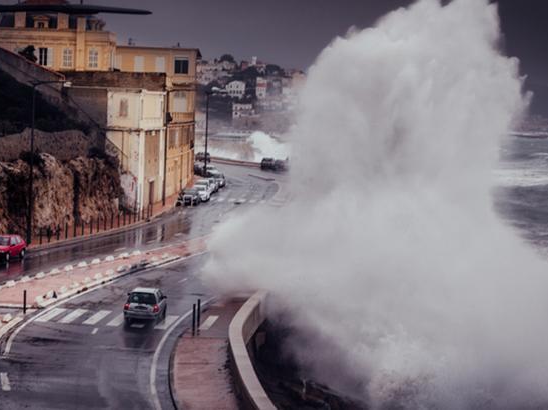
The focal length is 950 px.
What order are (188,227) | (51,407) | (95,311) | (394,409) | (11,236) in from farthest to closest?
1. (188,227)
2. (11,236)
3. (95,311)
4. (394,409)
5. (51,407)

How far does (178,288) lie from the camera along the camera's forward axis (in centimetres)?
3690

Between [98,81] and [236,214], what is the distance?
14.1m

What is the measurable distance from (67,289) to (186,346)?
916cm

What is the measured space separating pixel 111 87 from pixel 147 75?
372 centimetres

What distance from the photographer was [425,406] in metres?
27.5

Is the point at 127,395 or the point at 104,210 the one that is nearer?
the point at 127,395

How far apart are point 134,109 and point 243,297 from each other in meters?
30.7

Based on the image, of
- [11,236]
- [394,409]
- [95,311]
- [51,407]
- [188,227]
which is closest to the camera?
[51,407]

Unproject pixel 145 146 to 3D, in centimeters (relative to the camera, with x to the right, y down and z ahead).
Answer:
(-877, -401, 6459)

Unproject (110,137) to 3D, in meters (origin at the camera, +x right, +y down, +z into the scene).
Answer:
(-10.81, -4.48, 62.46)

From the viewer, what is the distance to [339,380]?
2918 centimetres

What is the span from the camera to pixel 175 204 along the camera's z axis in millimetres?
70748

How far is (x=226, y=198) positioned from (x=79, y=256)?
32288mm

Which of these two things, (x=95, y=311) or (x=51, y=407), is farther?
(x=95, y=311)

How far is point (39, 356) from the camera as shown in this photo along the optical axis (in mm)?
25260

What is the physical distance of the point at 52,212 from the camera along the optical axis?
51.9 m

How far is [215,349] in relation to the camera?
2694cm

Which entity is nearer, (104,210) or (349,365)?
(349,365)

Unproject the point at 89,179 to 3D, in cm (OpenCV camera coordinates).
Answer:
(-1109, -154, 5674)

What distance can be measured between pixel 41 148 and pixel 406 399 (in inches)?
1272

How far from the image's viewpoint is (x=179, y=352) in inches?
1045

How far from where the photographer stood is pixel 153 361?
1005 inches
